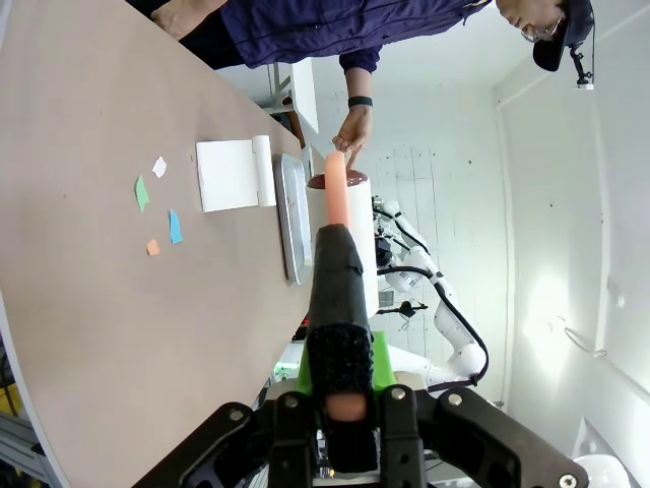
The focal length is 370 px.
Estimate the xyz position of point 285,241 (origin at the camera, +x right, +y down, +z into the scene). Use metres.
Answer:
(-0.122, -0.056, 0.961)

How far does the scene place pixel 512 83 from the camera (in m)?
3.248

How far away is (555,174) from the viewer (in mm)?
2748

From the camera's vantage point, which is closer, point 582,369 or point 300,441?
point 300,441

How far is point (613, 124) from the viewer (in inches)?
71.76

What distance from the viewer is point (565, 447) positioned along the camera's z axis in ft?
8.265

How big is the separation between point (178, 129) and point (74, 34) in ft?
0.700

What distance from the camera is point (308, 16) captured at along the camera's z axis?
645mm

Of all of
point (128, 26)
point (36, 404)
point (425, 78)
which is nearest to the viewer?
point (36, 404)

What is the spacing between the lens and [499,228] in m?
3.862

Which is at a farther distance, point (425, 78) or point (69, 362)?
point (425, 78)

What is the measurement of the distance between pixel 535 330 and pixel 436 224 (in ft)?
5.253

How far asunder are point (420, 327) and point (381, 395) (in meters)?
3.859

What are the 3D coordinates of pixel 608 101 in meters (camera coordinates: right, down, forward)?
(1.879, -1.097, 1.811)

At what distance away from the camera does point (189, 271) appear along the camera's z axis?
0.453 meters

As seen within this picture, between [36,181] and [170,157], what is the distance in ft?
0.724

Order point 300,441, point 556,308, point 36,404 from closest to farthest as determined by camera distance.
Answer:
point 300,441 → point 36,404 → point 556,308

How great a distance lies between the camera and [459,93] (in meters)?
3.758

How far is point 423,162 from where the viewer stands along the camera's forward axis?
3938 millimetres

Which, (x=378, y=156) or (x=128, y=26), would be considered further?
(x=378, y=156)

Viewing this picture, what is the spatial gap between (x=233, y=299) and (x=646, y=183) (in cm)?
236.8

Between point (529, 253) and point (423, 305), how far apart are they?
135.4 cm

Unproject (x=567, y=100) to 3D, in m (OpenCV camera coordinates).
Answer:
(1.897, -1.313, 2.335)
